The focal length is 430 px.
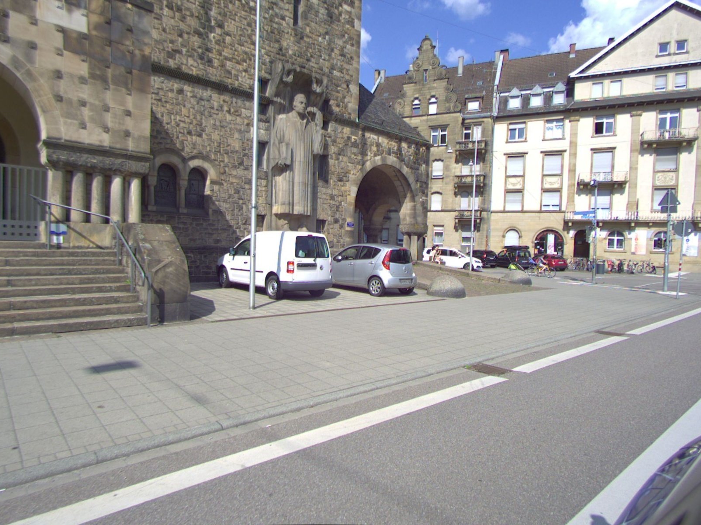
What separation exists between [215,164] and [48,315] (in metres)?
9.04

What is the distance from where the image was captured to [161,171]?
555 inches

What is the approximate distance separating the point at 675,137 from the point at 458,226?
2010 cm

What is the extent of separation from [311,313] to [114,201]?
17.0ft

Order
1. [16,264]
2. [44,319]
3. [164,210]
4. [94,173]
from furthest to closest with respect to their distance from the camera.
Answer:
[164,210] > [94,173] > [16,264] > [44,319]

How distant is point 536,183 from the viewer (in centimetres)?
4621

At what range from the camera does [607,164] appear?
144 feet

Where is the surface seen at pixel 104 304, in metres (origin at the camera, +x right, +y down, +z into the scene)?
(-4.47, 0.74, 7.59)

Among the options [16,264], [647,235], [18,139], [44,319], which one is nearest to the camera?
[44,319]

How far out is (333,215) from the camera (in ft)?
61.9

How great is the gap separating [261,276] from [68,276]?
5.09 meters

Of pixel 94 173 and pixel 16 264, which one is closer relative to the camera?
pixel 16 264

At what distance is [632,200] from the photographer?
43.2 metres

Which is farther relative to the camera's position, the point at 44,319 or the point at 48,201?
the point at 48,201

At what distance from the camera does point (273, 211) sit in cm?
1676

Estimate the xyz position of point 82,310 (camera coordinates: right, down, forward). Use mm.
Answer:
(-4646, 798, 7234)

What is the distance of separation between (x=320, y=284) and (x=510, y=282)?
11.7 metres

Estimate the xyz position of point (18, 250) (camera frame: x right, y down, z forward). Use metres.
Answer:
(-6.47, -0.21, 8.03)

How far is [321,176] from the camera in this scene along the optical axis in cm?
1857

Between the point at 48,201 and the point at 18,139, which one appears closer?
the point at 48,201

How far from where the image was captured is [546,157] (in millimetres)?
45829

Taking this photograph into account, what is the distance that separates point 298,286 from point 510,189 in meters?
40.9

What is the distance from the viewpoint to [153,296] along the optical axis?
25.3 ft
